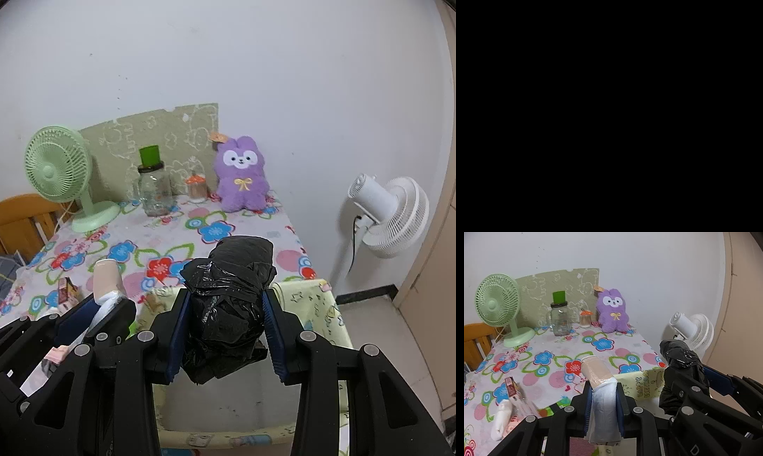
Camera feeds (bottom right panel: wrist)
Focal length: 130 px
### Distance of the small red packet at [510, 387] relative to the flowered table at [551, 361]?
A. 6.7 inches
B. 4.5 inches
A

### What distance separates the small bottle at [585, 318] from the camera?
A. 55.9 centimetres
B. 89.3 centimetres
A

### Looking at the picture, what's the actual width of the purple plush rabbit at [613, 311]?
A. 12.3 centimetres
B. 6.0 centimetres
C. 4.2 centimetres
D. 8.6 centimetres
A

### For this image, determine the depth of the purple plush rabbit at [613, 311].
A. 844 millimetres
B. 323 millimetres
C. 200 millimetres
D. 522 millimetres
D

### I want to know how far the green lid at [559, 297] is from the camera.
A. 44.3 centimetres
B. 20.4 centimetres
A

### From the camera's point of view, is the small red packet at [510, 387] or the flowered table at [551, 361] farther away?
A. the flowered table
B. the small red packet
A

